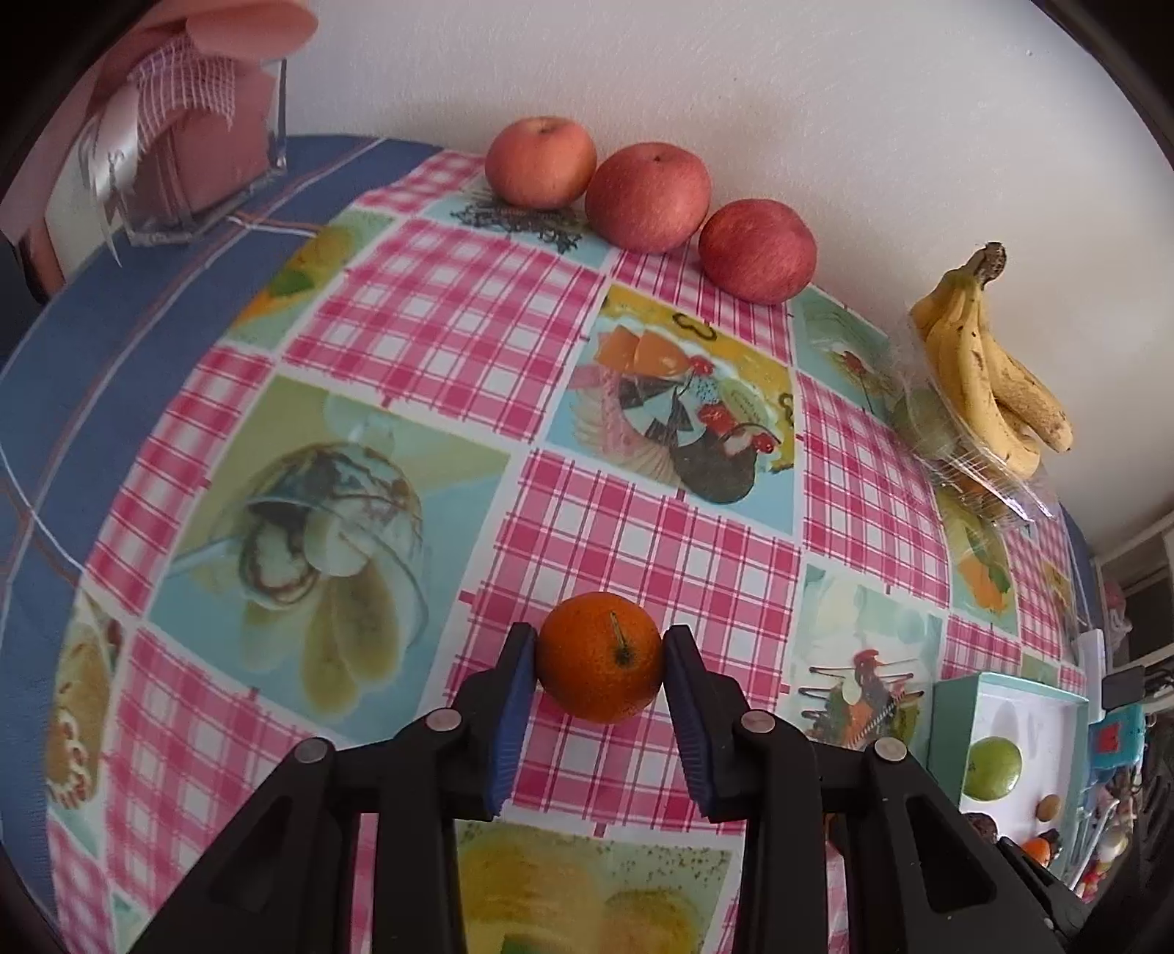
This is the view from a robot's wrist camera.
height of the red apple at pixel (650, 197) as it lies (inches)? Approximately 2.2 inches.
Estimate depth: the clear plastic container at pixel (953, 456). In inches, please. Approximately 8.3 inches.
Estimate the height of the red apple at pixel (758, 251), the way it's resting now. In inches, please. Approximately 2.0 inches.
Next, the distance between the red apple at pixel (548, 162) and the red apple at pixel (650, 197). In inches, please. Approximately 2.6 inches.
